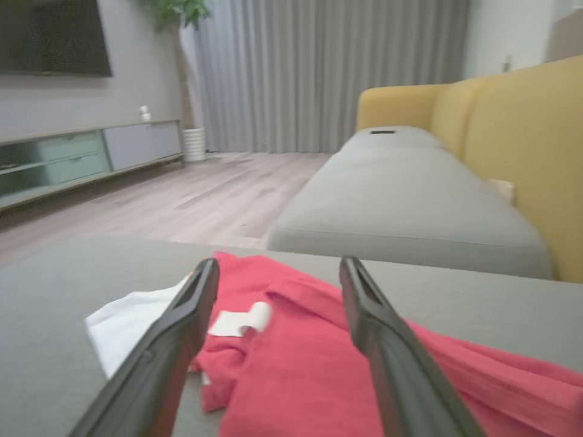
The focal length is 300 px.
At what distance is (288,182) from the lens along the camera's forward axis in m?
2.410

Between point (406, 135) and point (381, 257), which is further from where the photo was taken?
point (406, 135)

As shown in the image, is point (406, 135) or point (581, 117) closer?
point (581, 117)

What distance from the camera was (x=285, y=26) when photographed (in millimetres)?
3446

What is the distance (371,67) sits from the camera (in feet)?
11.039

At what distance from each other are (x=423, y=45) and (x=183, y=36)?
8.393 feet

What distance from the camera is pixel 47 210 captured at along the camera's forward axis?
196.0cm

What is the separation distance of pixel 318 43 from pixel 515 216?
335.8 cm

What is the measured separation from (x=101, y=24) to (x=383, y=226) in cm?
299.1

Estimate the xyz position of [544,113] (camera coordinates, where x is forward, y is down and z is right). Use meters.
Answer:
(0.728, -0.245, 0.589)

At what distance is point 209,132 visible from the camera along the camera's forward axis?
412.4 cm

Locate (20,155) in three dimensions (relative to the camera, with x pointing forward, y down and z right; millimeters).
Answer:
(1751, -396, -1668)

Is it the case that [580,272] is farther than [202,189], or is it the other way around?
[202,189]

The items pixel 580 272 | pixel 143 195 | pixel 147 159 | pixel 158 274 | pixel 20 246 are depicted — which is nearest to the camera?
pixel 158 274

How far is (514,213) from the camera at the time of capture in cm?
67.5

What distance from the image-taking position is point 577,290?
358 mm

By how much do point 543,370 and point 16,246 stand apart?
6.546 feet

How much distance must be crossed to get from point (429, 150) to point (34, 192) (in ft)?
7.382

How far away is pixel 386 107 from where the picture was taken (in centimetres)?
268.2

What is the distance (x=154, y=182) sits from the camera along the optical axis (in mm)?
2585

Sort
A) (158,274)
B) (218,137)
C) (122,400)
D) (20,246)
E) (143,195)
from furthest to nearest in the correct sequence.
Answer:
(218,137)
(143,195)
(20,246)
(158,274)
(122,400)

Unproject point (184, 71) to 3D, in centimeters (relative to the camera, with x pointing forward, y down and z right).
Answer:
(332.5, -159.7, -116.4)

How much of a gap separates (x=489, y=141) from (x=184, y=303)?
1283 mm
